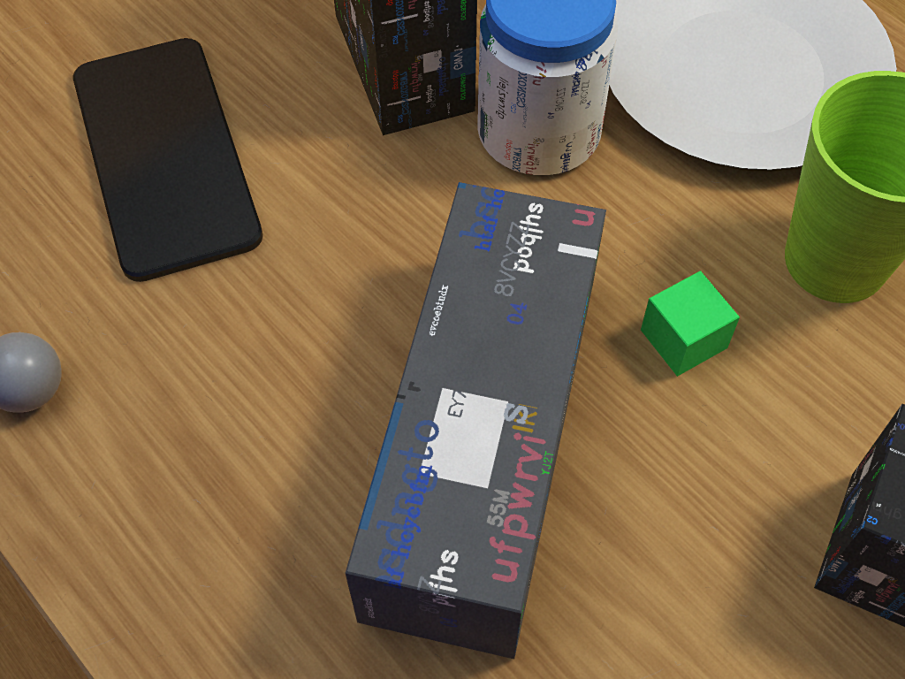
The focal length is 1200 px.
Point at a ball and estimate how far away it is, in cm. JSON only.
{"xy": [26, 372], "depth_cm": 57.5}
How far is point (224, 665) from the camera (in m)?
0.54
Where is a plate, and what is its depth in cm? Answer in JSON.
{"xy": [740, 71], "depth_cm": 71.1}
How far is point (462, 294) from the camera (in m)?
0.56
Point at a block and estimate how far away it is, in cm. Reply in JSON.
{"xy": [688, 323], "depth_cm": 59.1}
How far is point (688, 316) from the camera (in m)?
0.59
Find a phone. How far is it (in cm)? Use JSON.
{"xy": [165, 160], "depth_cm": 67.4}
